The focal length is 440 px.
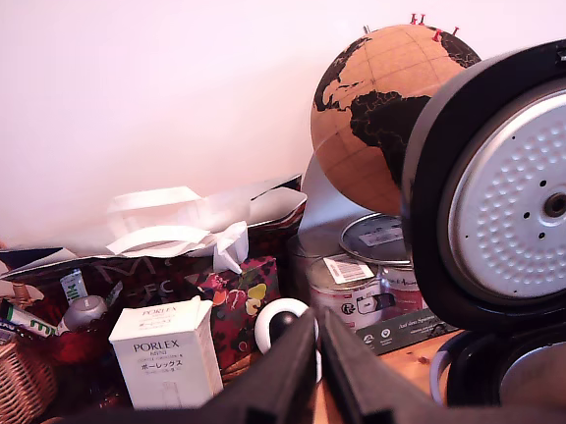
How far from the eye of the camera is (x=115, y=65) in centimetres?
56.6

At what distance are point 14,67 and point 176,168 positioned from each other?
0.724 ft

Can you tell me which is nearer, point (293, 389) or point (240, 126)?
point (293, 389)

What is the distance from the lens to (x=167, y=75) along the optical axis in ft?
1.90

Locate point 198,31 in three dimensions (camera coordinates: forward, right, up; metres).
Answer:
(0.566, -0.105, 0.226)

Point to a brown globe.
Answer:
(374, 116)

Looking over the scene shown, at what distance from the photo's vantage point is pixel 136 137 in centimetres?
60.0

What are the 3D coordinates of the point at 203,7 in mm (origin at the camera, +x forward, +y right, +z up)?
(557, -97, 252)

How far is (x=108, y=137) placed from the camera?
0.59 m

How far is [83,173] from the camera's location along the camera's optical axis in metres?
0.61

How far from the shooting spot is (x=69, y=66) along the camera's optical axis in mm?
558

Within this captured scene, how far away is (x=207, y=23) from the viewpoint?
56.4cm

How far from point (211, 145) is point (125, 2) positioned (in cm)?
19.7

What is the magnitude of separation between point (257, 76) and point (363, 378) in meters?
0.55

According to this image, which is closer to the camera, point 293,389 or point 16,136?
point 293,389

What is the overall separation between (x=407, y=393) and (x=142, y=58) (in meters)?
0.57

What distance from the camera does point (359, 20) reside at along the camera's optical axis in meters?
0.59
